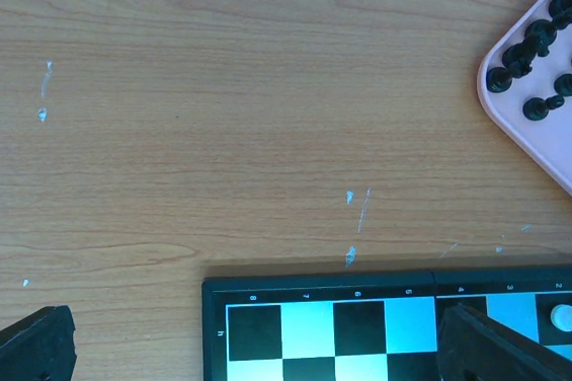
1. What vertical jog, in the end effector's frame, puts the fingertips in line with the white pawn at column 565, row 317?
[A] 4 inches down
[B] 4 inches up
[A]
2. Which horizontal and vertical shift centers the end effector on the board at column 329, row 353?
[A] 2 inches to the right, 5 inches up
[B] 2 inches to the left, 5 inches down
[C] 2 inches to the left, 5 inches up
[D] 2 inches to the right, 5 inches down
[D]
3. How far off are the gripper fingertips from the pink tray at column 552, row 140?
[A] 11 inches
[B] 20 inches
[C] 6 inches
[A]
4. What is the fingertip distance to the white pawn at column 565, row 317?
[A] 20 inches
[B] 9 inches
[B]
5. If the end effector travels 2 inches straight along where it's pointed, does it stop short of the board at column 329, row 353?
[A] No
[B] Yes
[B]
